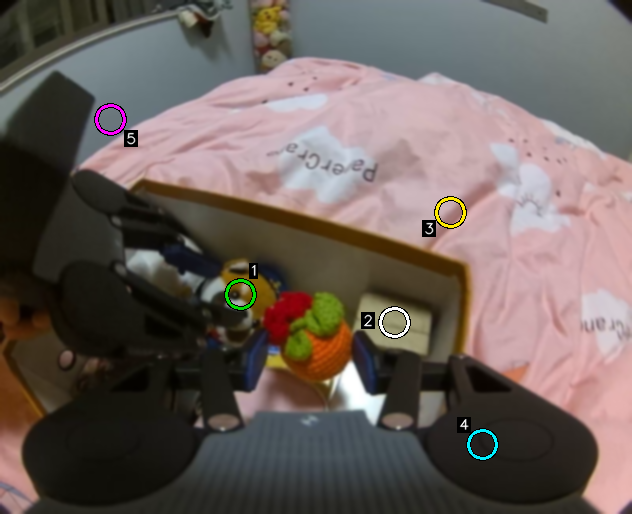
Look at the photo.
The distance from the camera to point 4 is 1.7 inches.
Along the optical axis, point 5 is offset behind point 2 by 34.0 inches.
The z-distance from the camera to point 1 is 9.4 inches.
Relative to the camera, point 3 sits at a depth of 12.3 inches.
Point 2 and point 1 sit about 4.9 inches from each other.
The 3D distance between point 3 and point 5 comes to 60.0 inches.
